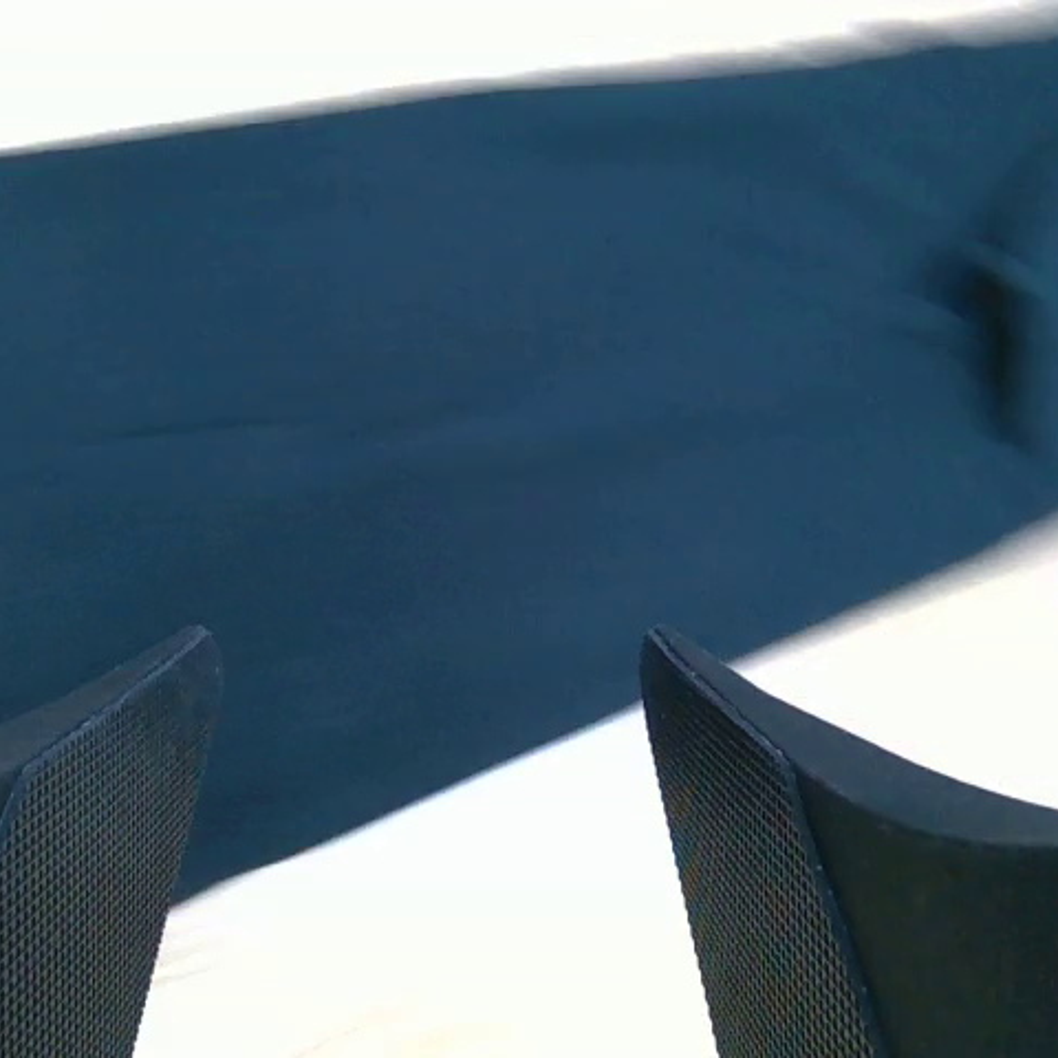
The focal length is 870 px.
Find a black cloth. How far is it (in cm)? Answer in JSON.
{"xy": [422, 397], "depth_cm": 28.9}
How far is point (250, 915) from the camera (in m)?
0.26
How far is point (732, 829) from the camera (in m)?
0.10
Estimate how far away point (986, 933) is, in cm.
5.3
